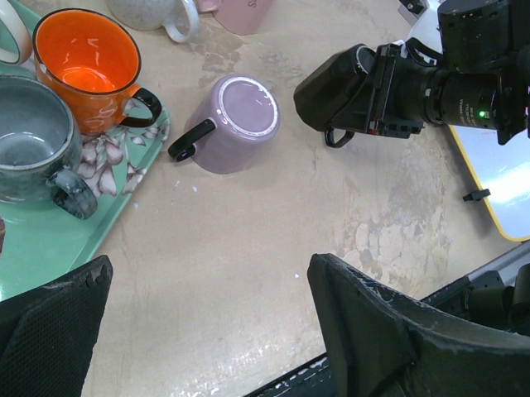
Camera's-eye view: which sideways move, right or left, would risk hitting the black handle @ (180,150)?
left
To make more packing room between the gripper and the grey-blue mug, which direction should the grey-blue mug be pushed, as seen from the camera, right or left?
left
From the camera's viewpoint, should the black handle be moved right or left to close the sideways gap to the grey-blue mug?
left
